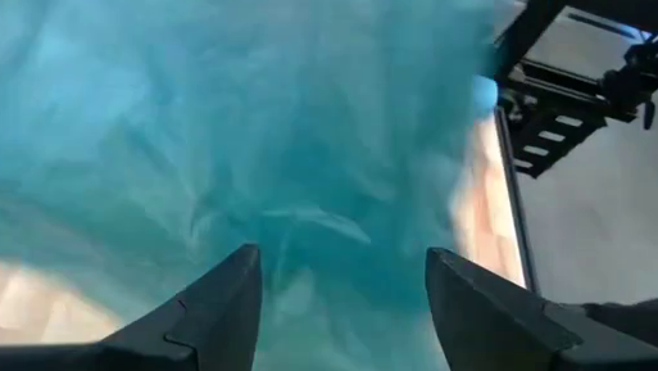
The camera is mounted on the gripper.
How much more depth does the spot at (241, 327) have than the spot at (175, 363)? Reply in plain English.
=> The camera's distance to the spot at (241, 327) is greater than its distance to the spot at (175, 363) by 3.0 centimeters.
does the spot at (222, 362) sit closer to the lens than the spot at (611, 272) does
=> Yes.
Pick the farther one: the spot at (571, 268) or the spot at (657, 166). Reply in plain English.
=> Out of the spot at (571, 268) and the spot at (657, 166), the one further from the camera is the spot at (657, 166).
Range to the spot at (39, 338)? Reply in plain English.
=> In camera coordinates, the spot at (39, 338) has a depth of 33.7 centimeters.
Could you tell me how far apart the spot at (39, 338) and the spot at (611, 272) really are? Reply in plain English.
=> The direct distance between the spot at (39, 338) and the spot at (611, 272) works out to 185.3 centimeters.
